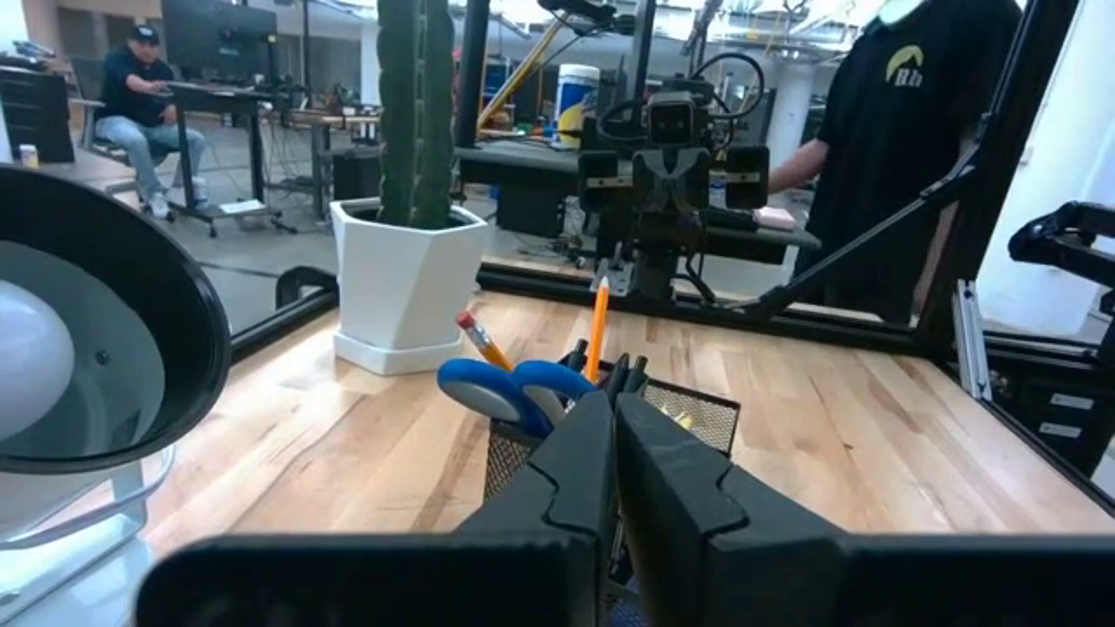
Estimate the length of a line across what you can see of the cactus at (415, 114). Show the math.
True size ≈ 5.8 cm
Opposite edges: (383, 114), (451, 115)
Size in the image = √((451 - 383)² + (115 - 114)²) = 68 px
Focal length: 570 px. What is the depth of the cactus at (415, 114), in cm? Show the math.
Distance = focal length · true size / size in the image = 570 · 5.8 / 68 = 48.6 cm
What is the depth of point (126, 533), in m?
0.253
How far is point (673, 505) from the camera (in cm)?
6.9
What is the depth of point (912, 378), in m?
0.512
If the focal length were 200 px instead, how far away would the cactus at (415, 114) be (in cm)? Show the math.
Distance = focal length · true size / size in the image = 200 · 5.8 / 68 = 17.1 cm
